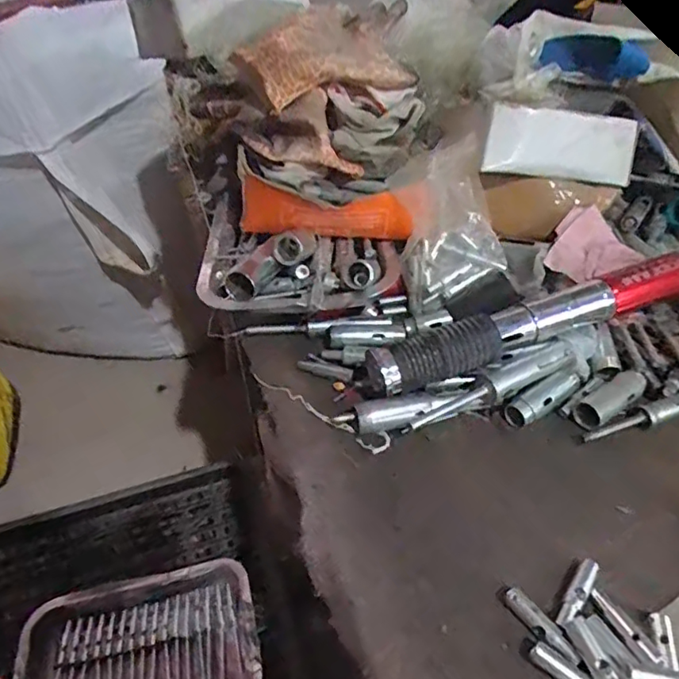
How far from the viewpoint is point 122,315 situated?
3.980ft

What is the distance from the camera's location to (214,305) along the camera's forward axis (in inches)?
19.52

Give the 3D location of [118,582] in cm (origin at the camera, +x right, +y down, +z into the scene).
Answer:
(-27.1, 29.9, 70.1)

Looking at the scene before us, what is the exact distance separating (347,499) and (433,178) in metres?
0.280

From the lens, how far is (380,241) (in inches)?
21.67

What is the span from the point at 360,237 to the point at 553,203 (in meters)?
0.192

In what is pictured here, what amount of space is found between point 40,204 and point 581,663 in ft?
3.120

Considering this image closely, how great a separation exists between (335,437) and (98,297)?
0.878m

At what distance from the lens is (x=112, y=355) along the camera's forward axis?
1359mm

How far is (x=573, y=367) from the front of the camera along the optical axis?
47.9 centimetres

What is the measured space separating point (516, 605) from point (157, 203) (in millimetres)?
911

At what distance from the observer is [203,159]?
0.645 m

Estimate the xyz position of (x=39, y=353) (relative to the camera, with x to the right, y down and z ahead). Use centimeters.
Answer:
(-75.8, 3.5, 144.2)

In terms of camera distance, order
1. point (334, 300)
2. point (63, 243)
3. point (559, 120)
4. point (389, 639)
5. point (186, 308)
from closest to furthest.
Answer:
point (389, 639)
point (334, 300)
point (559, 120)
point (63, 243)
point (186, 308)

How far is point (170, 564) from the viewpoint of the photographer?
30.06 inches

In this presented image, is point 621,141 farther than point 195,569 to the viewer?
No

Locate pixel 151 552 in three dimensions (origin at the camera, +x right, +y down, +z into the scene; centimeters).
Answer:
(-25.5, 29.0, 77.6)

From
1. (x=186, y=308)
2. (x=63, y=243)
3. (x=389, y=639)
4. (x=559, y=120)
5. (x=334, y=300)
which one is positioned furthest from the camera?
(x=186, y=308)

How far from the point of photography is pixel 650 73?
0.540m

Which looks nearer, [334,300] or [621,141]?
[334,300]

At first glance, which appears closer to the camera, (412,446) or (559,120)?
(412,446)

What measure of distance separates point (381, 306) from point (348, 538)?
23.7cm

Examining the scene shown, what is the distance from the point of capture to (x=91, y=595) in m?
0.686
